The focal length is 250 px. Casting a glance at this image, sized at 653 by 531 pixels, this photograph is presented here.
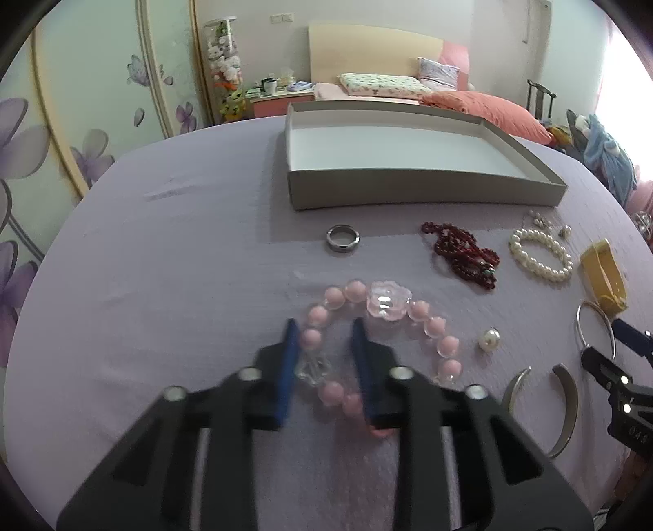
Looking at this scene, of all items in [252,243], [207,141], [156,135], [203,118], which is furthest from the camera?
[203,118]

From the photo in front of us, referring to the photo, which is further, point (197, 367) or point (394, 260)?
point (394, 260)

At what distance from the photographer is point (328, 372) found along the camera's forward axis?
11.6cm

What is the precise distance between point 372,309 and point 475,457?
98mm

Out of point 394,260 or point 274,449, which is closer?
point 274,449

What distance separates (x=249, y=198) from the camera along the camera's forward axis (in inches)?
8.04

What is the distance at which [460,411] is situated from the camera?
0.06 metres

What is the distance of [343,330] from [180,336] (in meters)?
0.10

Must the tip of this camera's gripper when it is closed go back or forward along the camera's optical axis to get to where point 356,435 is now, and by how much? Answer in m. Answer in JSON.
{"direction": "back", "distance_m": 0.035}

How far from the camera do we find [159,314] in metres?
0.13

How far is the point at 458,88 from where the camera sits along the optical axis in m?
1.66

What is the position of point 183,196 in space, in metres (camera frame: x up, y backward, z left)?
(0.069, -0.214, 0.141)

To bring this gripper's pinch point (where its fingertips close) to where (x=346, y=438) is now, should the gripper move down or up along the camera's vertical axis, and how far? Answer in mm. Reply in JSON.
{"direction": "down", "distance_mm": 44}

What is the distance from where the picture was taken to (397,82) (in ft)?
4.75

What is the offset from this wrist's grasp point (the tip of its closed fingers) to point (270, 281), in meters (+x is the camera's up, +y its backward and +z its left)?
(0.026, -0.020, 0.033)

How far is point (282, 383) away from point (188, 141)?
0.39 meters

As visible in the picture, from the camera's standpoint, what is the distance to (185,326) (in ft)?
0.43

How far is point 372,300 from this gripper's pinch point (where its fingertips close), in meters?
0.03

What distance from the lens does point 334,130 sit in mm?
292

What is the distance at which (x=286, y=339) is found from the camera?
4.08 inches

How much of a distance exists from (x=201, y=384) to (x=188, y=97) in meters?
1.92

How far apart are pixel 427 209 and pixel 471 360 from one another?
0.13 m

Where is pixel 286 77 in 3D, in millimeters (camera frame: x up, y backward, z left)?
(1494, -1559, 307)

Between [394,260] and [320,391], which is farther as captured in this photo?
[394,260]

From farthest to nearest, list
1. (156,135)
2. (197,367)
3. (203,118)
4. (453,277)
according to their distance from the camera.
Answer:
1. (203,118)
2. (156,135)
3. (453,277)
4. (197,367)

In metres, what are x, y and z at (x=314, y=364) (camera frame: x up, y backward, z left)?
(-0.048, -0.118, 0.006)
